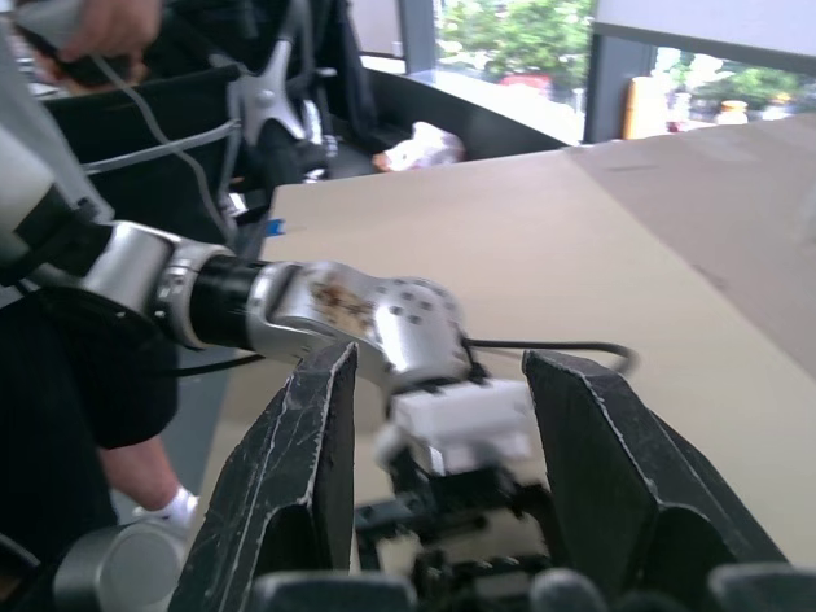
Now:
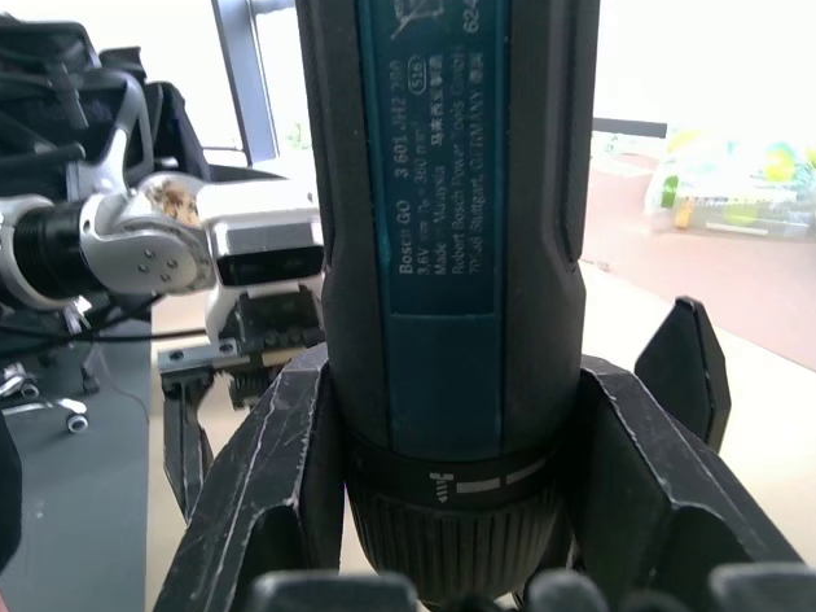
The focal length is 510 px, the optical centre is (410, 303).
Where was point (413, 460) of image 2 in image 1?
moved
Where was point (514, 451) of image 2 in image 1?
moved
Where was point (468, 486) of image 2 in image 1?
moved
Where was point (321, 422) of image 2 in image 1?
on the gripper
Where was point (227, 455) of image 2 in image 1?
on the gripper
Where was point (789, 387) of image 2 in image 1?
out of view
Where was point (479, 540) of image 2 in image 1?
moved
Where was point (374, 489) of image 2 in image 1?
on the gripper
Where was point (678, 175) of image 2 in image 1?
out of view
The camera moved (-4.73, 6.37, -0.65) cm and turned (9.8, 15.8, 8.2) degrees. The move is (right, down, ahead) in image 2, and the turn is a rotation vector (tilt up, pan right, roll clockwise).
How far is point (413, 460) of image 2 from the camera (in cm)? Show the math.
In image 1: it moved, so can't triangulate
Estimated depth ~ 7.0 cm
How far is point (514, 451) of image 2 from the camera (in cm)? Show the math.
In image 1: it moved, so can't triangulate
Estimated depth ~ 6.9 cm
